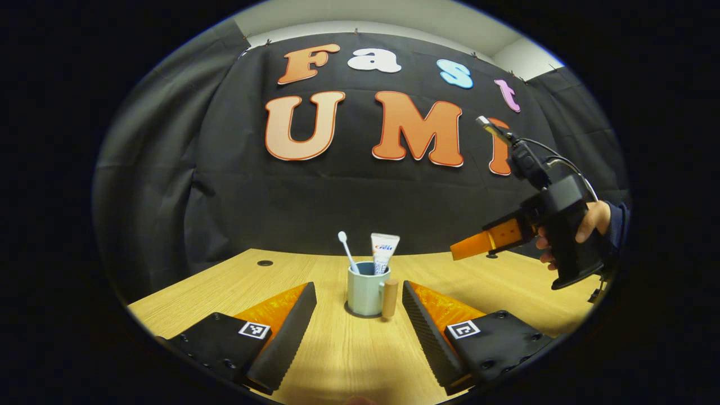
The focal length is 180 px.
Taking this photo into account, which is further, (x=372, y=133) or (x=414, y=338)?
(x=372, y=133)

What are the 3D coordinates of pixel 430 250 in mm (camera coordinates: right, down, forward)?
(311, 216, 732)

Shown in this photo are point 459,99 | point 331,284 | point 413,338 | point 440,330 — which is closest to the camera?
point 440,330

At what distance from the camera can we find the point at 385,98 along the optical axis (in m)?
0.600

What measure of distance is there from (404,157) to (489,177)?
459 millimetres

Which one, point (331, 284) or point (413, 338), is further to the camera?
point (331, 284)

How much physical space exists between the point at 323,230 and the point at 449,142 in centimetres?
66.6

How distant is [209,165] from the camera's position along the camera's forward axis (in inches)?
18.71

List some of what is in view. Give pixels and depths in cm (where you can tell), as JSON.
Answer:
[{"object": "toothpaste", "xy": [383, 252], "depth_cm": 30.3}, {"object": "wooden desk", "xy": [337, 360]}, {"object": "dark blue sleeve", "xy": [616, 222]}, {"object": "little wooden knob", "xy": [389, 298], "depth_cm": 26.2}, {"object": "toothbrush", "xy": [347, 251]}, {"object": "dark round coaster", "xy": [350, 308], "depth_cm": 31.8}]

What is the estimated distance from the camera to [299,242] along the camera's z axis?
0.686 m

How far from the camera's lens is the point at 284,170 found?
2.057ft

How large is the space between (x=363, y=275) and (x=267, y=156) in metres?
0.608

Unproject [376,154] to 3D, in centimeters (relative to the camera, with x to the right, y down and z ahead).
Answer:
(6.1, -21.9, 64.1)

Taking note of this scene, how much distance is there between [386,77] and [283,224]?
0.833m

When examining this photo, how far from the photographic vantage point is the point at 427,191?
68.1 centimetres

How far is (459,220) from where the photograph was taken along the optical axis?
28.21 inches

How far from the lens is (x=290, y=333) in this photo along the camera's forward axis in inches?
2.96

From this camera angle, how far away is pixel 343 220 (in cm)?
67.9
